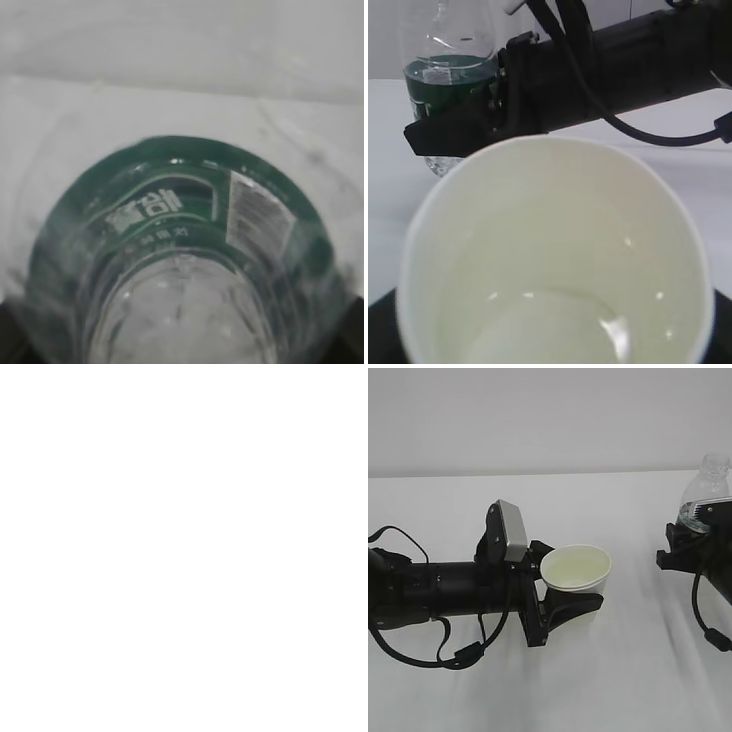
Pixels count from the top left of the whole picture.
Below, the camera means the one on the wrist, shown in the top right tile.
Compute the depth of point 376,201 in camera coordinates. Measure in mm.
313 mm
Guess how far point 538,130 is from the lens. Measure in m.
0.234 m
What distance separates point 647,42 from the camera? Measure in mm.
207 mm
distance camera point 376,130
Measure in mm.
429 mm
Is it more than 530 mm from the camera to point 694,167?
nope
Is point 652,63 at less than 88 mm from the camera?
nope
